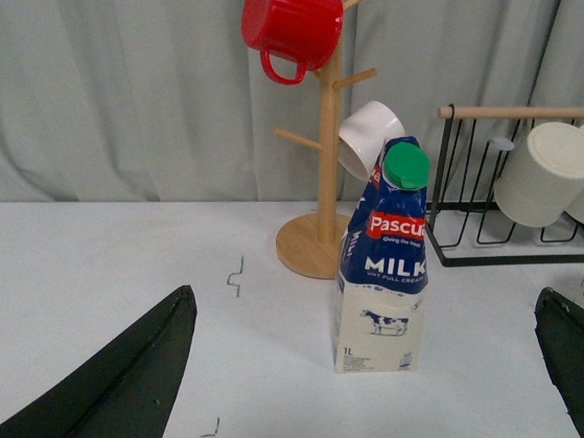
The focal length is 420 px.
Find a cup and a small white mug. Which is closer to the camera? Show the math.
Cup: pixel (293, 18), depth ≈ 34.2 cm
Small white mug: pixel (374, 123), depth ≈ 46.3 cm
Depths: 34.2 < 46.3
Answer: cup
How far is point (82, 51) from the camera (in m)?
0.48
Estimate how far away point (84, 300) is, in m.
0.45
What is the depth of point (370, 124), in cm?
46.2
